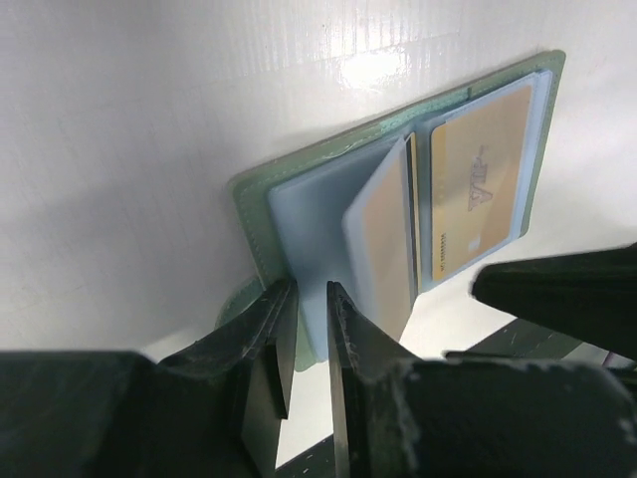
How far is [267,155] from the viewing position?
0.423 ft

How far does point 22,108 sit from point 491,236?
0.21m

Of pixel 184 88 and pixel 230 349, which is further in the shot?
pixel 184 88

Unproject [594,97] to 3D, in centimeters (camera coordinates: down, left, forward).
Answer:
(-7.0, -14.9, 20.4)

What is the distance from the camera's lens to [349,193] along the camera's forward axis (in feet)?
0.49

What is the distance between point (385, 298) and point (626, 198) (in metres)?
0.24

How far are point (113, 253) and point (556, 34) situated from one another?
7.67 inches

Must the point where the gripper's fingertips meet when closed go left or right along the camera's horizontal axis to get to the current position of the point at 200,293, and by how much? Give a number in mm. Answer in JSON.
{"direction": "left", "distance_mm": 36}

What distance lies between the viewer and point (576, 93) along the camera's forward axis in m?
0.20

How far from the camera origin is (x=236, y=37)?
10.7 cm

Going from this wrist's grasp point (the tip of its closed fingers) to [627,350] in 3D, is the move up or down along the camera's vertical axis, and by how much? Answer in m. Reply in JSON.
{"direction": "down", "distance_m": 0.021}

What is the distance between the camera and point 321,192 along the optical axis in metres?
0.14

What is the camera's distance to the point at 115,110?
4.00 inches

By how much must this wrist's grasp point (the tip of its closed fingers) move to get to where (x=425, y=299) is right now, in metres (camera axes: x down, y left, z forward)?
(0.021, -0.067, 0.070)

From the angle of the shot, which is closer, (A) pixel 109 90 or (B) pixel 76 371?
(B) pixel 76 371

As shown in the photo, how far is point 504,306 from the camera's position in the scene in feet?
0.44

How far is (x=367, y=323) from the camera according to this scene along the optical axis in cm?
9.9

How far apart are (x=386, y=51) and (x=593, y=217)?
0.781 ft

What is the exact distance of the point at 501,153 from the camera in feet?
0.59

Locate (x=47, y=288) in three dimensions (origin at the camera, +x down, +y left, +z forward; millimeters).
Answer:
(17, 78, 115)

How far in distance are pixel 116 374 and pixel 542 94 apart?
0.660 feet

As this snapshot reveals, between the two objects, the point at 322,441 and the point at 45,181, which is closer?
the point at 45,181

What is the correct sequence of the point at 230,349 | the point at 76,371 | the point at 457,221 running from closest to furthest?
the point at 76,371
the point at 230,349
the point at 457,221

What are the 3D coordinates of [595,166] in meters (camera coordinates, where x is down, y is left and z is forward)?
(-0.040, -0.178, 0.243)

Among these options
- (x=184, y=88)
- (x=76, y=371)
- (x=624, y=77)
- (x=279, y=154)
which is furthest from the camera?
(x=624, y=77)

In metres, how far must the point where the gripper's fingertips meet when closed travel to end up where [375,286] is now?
0.04

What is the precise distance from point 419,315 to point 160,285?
14.8 centimetres
